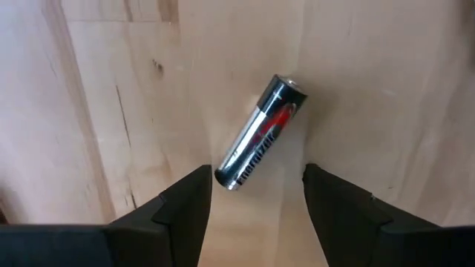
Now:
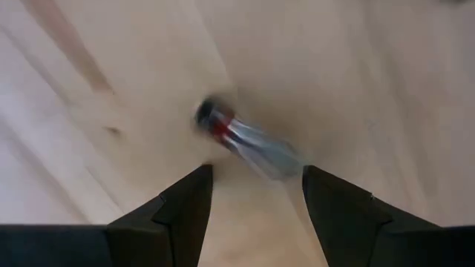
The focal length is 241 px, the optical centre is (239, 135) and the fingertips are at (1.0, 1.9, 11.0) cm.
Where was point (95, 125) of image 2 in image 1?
[144, 53]
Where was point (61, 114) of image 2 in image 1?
[118, 27]
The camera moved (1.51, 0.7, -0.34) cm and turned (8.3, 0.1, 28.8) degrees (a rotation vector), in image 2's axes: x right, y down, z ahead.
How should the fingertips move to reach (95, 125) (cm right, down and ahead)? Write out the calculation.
In image 1: (144, 53)
Lens distortion: small
Corrected for the turn = (144, 53) rotated by (-8.3, -0.1, -28.8) degrees = (127, 143)
Shift in x = 127 - 95 = 32 px
Pixels from centre = 127 - 239 = -112 px
Depth = (focal length × move right - pixels from centre × move ahead) / shift = (241 × 1.51 - (-112) × (-0.34)) / 32 = (363.91 - 38.08) / 32 = 325.83 / 32 = 10.2 cm
Right of the camera = (x - centre x) × depth / focal length = (95 - 239) × 10.2 / 241 = -6.1 cm
Down from the camera = (y - centre y) × depth / focal length = (125 - 135) × 10.2 / 241 = -0.4 cm
Offset = (right, down, depth) - fingertips = (-6.1, -0.4, 10.2) - (1.0, 1.9, 11.0) = (-7.1, -2.3, -0.8) cm
If I closed now, would that point be between the fingertips? no
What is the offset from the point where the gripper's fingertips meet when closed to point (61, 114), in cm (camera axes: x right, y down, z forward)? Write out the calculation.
In image 1: (118, 27)
Lens distortion: small
Corrected for the turn = (118, 27) rotated by (-8.3, -0.1, -28.8) degrees = (94, 133)
Shift in x = 94 - 61 = 33 px
Pixels from centre = 94 - 239 = -145 px
Depth = (focal length × move right - pixels from centre × move ahead) / shift = (241 × 1.51 - (-145) × (-0.34)) / 33 = (363.91 - 49.3) / 33 = 314.61 / 33 = 9.5 cm
Right of the camera = (x - centre x) × depth / focal length = (61 - 239) × 9.5 / 241 = -7.0 cm
Down from the camera = (y - centre y) × depth / focal length = (114 - 135) × 9.5 / 241 = -0.8 cm
Offset = (right, down, depth) - fingertips = (-7.0, -0.8, 9.5) - (1.0, 1.9, 11.0) = (-8.0, -2.7, -1.5) cm
If I closed now, would that point be between the fingertips? no
